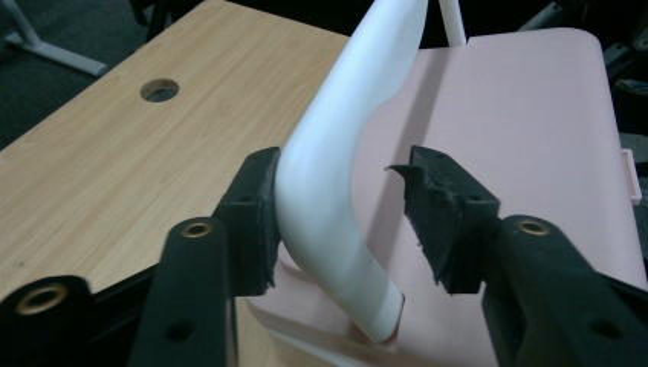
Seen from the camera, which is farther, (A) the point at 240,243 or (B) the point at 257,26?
(B) the point at 257,26

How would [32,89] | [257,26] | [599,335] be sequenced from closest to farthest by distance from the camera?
[599,335] < [257,26] < [32,89]

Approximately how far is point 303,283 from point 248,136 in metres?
0.275

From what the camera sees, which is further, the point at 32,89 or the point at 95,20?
the point at 95,20

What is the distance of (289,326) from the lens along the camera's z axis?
163 millimetres

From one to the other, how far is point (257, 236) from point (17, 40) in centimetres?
187.1

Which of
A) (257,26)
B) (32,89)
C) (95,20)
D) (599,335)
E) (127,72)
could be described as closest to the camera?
(599,335)

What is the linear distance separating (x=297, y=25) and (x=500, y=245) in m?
0.570

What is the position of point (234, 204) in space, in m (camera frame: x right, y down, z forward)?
(-0.021, 0.005, 0.078)

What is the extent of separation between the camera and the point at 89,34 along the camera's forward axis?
149.1cm

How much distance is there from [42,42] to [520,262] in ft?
6.104

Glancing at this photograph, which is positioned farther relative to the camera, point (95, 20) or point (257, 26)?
point (95, 20)

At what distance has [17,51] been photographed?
4.584ft

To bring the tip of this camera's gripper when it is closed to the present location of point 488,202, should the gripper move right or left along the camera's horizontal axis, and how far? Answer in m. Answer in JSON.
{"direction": "right", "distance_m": 0.034}

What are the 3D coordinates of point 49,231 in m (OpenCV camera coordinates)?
(-0.263, 0.046, 0.315)

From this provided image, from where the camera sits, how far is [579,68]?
20.7cm

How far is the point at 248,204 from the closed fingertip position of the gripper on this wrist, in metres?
0.038

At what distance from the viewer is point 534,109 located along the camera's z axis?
19.8 cm

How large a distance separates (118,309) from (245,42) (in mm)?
525

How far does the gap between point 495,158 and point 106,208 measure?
352 mm

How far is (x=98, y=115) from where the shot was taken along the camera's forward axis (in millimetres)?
407

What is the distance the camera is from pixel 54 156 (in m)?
0.366

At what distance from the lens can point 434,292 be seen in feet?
0.475

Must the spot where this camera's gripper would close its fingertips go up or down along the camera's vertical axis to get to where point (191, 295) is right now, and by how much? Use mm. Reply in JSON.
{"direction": "down", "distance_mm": 24}

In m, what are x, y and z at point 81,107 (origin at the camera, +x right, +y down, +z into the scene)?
(-0.303, -0.095, 0.411)

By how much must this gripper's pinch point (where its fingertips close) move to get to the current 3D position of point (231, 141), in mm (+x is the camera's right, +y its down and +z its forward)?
(-117, -46, 293)

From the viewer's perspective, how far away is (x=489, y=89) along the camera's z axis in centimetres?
21.6
